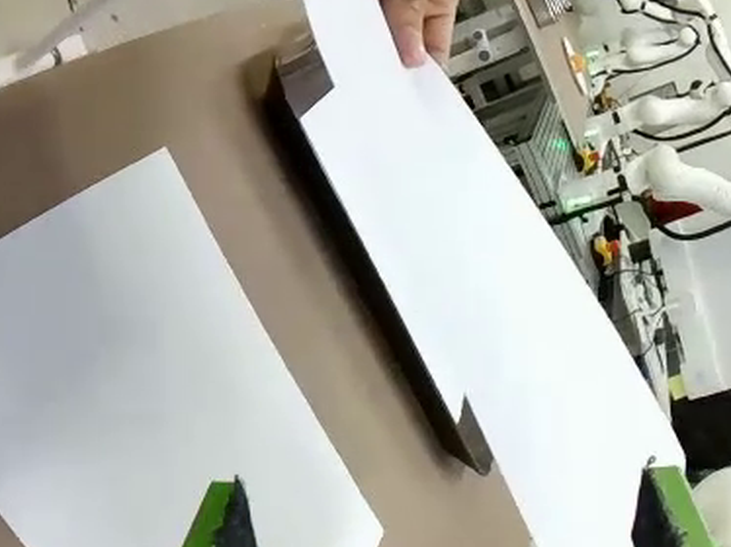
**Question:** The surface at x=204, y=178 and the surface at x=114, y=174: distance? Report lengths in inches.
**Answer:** 2.9in

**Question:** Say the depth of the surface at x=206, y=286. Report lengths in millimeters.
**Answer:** 395mm

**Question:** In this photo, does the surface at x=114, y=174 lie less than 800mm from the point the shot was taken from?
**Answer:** yep

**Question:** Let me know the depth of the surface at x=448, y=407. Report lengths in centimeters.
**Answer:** 61.2cm

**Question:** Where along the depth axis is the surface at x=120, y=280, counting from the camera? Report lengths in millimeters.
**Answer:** 340mm

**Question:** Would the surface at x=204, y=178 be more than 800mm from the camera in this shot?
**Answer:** nope

